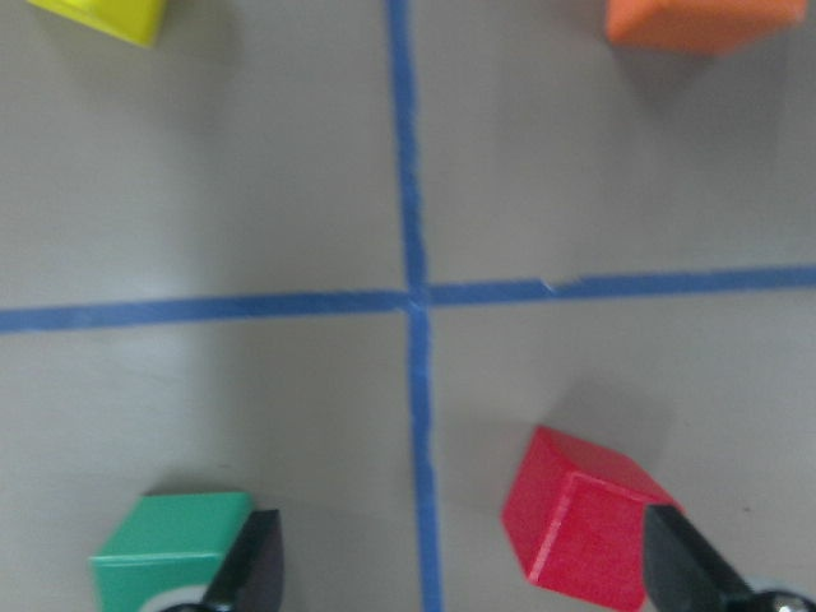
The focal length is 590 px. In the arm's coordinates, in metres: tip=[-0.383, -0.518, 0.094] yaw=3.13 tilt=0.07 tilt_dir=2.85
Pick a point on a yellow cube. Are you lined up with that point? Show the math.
Yellow cube: pixel (129, 19)
Going straight down, the gripper lands at: (425, 408)
Gap right in the image ≈ -0.102 m
Gap up in the image ≈ 0.152 m
Image right, in the arm's axes = (cos(yaw), sin(yaw)) = (cos(3.13), sin(3.13)) = (-1.000, 0.012)
Image up, in the arm's axes = (-sin(yaw), cos(yaw)) = (-0.012, -1.000)
Move = gap right × image right + gap up × image up = -0.102 × (-1.000, 0.012) + 0.152 × (-0.012, -1.000) = (0.100, -0.153) m
Target = tip + move = (-0.383, -0.518) + (0.100, -0.153) = (-0.283, -0.671) m
Distance to move = √(0.100² + (-0.153)²) = 0.183 m
Lined up (within 0.02 m)? 0.183 ≥ 0.02, so no
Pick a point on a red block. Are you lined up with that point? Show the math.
Red block: pixel (579, 497)
Going straight down, the gripper lands at: (425, 408)
Gap right in the image ≈ 0.054 m
Gap up in the image ≈ -0.023 m
Image right, in the arm's axes = (cos(yaw), sin(yaw)) = (cos(3.13), sin(3.13)) = (-1.000, 0.012)
Image up, in the arm's axes = (-sin(yaw), cos(yaw)) = (-0.012, -1.000)
Move = gap right × image right + gap up × image up = 0.054 × (-1.000, 0.012) + (-0.023) × (-0.012, -1.000) = (-0.054, 0.024) m
Target = tip + move = (-0.383, -0.518) + (-0.054, 0.024) = (-0.437, -0.494) m
Distance to move = √((-0.054)² + 0.024²) = 0.059 m
Lined up (within 0.02 m)? 0.059 ≥ 0.02, so no
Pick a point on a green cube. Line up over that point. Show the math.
Green cube: pixel (160, 561)
Going straight down, the gripper lands at: (425, 408)
Gap right in the image ≈ -0.101 m
Gap up in the image ≈ -0.039 m
Image right, in the arm's axes = (cos(yaw), sin(yaw)) = (cos(3.13), sin(3.13)) = (-1.000, 0.012)
Image up, in the arm's axes = (-sin(yaw), cos(yaw)) = (-0.012, -1.000)
Move = gap right × image right + gap up × image up = -0.101 × (-1.000, 0.012) + (-0.039) × (-0.012, -1.000) = (0.101, 0.038) m
Target = tip + move = (-0.383, -0.518) + (0.101, 0.038) = (-0.282, -0.480) m
Distance to move = √(0.101² + 0.038²) = 0.108 m
Already lined up (within 0.02 m)? 0.108 ≥ 0.02, so no
